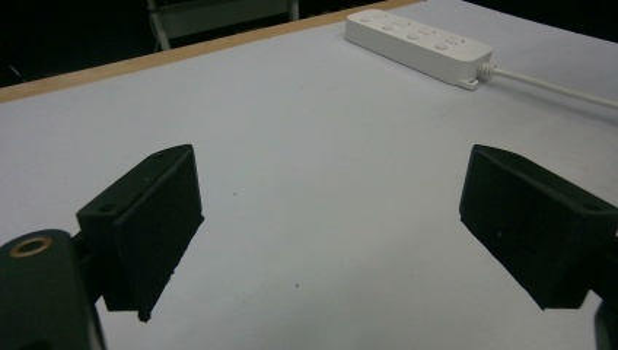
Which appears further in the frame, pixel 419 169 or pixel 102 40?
pixel 102 40

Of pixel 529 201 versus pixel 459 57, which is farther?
pixel 459 57

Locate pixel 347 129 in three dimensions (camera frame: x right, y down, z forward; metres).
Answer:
(0.039, -0.046, 0.318)

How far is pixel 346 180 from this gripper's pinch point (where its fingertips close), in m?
0.16

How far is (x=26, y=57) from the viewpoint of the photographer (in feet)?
4.91

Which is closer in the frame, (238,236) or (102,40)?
(238,236)

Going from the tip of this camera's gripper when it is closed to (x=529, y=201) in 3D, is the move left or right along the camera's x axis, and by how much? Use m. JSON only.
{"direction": "right", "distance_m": 0.043}

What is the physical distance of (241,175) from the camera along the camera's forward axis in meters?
0.27

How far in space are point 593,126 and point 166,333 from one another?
0.41 metres

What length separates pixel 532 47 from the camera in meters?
0.46

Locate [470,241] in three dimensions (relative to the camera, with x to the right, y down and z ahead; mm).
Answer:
(112, 46, 220)

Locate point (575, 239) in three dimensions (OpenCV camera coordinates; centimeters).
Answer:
(5.5, 1.3, 6.5)

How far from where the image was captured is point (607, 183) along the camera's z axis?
0.840 ft

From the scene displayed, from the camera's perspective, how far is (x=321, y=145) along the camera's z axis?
0.30 meters

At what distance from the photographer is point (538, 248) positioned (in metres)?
0.07

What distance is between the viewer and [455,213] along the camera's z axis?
0.24 metres

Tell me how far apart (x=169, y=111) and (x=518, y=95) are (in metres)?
0.39

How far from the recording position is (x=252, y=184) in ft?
0.87

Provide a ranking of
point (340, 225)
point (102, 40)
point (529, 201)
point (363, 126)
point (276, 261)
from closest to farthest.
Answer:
point (529, 201), point (276, 261), point (340, 225), point (363, 126), point (102, 40)

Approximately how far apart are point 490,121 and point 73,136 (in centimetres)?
42.6

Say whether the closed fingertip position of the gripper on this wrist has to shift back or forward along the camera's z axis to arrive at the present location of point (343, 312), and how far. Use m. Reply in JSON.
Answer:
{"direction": "forward", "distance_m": 0.075}

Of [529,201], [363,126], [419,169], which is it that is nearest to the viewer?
[529,201]

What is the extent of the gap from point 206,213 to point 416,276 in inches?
6.18

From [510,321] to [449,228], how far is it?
0.07 meters

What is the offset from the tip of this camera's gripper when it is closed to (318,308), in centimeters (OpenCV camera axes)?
(-0.4, 7.8, 7.7)

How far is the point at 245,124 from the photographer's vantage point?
0.33 m
